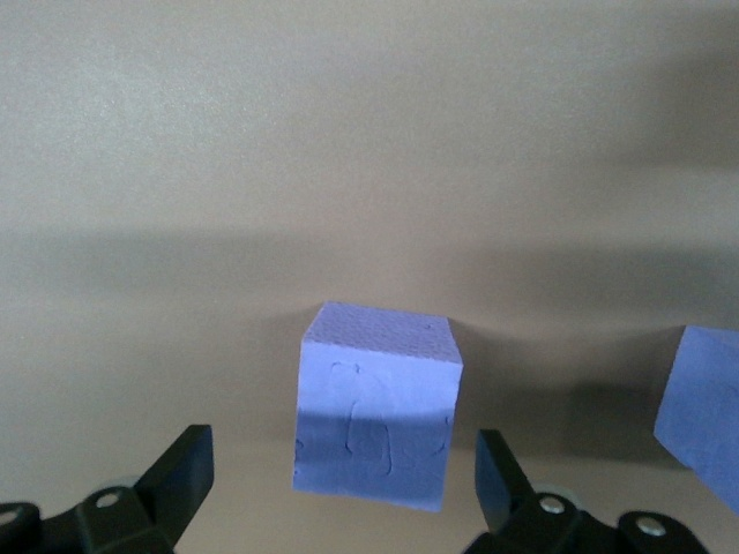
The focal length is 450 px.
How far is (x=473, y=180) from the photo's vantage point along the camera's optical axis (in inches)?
7.93

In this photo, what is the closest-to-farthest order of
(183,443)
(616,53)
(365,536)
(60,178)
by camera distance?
(183,443), (616,53), (60,178), (365,536)

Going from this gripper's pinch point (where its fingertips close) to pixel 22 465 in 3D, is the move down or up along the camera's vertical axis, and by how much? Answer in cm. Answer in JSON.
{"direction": "down", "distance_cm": 4.0}

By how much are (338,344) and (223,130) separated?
0.115 m

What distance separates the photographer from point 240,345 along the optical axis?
225 millimetres

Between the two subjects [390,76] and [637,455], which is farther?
[637,455]

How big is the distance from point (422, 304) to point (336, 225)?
0.181 ft

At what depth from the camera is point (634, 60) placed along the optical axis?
0.613ft

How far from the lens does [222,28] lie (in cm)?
19.3

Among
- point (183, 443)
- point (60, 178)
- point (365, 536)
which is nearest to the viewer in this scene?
point (183, 443)

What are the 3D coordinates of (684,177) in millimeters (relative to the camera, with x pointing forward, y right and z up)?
(196, 137, 46)

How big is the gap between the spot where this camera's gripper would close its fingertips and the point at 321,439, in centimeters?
1.0

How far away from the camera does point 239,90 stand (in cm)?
19.8

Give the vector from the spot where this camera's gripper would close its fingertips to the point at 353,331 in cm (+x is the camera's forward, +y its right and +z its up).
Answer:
(1.2, 0.3, 4.3)

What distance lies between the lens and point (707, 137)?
192 mm

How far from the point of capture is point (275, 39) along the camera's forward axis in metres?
0.193

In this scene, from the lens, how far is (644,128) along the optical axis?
0.192m

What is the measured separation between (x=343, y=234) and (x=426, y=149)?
0.177ft

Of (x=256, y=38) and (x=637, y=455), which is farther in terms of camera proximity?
(x=637, y=455)

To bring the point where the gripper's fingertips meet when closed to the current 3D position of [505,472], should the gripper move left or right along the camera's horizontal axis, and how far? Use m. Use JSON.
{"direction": "right", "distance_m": 0.046}

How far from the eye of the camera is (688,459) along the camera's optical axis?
7.77 inches

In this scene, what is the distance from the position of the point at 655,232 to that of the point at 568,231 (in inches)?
1.53

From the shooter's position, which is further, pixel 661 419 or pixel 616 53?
pixel 661 419

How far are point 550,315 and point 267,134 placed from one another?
0.156 meters

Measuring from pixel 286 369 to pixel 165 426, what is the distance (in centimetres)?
7.5

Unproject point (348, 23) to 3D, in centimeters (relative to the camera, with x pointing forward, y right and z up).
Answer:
(19.0, -1.1, 11.1)

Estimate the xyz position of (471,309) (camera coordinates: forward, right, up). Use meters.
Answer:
(0.214, 0.047, -0.013)
